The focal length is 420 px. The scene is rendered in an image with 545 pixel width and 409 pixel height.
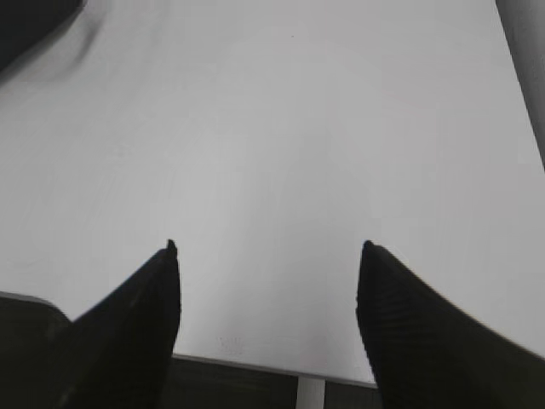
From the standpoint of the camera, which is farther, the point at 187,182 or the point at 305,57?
the point at 305,57

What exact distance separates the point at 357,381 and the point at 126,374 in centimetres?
27.6

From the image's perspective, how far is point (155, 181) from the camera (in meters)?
0.39

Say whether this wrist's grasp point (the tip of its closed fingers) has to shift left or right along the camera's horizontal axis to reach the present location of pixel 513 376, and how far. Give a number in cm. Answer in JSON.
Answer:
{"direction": "right", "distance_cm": 3.7}

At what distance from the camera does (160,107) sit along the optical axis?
435 mm

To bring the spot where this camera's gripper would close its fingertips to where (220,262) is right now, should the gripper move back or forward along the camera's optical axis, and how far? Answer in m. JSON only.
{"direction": "forward", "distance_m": 0.230}

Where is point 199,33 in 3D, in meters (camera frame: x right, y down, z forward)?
(-0.090, -0.186, 0.503)

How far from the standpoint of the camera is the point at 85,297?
324mm

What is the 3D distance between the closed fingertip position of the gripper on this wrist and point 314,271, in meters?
0.24

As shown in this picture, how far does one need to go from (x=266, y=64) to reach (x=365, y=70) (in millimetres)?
118

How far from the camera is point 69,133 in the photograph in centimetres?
40.5

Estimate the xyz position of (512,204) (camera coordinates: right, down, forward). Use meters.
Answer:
(0.235, 0.016, 0.416)

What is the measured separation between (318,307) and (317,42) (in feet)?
1.08

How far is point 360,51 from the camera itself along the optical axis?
51.8 centimetres

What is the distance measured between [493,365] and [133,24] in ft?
1.73

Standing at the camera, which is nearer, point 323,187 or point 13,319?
point 13,319

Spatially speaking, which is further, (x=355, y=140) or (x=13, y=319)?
(x=355, y=140)

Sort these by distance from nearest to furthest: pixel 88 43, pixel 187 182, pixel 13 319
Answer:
pixel 13 319 → pixel 187 182 → pixel 88 43

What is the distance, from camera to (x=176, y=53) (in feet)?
1.58

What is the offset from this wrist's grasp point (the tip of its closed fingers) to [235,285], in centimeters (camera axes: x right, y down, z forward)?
(-3.1, 5.3, 22.2)

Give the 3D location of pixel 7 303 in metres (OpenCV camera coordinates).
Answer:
(-0.201, 0.086, 0.317)

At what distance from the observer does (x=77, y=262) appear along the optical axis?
1.110 ft

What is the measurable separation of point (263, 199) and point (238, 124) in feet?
0.31

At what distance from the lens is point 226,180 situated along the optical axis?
15.60 inches

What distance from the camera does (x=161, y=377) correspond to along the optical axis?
0.335ft

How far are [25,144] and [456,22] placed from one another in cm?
54.3

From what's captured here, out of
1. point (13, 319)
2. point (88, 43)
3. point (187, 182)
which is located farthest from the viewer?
point (88, 43)
